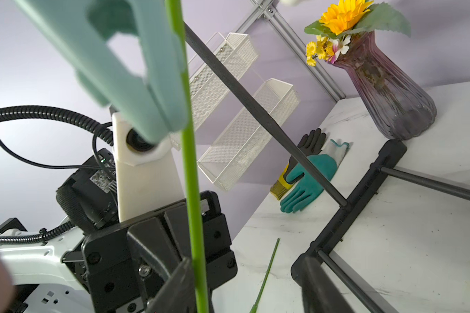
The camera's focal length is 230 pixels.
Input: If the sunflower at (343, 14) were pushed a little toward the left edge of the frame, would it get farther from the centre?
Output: No
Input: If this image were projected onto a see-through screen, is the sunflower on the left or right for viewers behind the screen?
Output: Left
